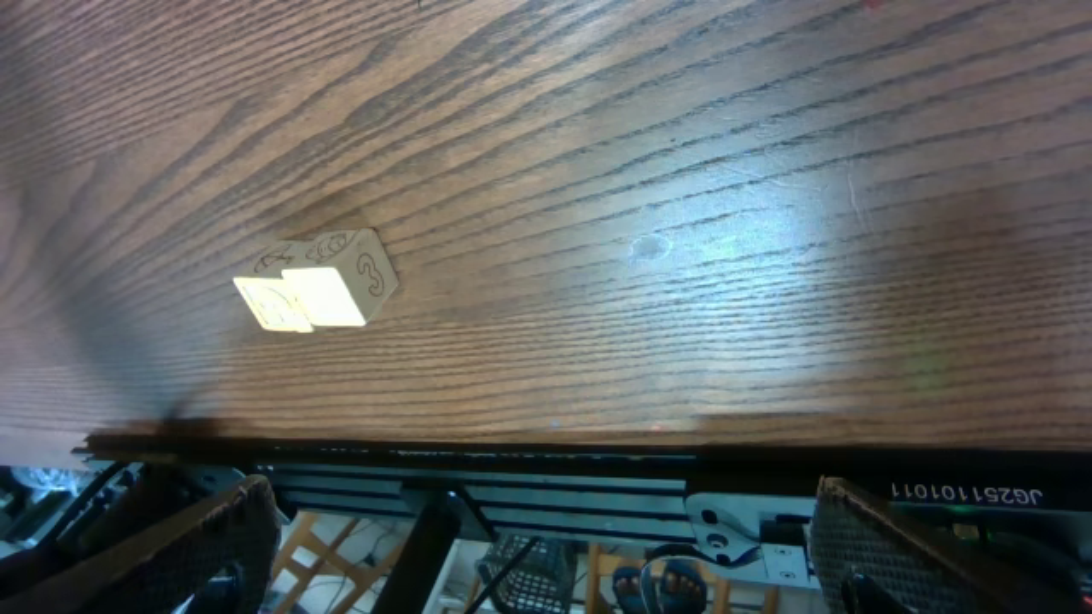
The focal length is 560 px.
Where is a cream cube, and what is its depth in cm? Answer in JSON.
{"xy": [343, 282], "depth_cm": 21.8}
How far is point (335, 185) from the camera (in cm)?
22.7
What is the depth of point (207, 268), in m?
0.291
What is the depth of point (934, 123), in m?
0.147
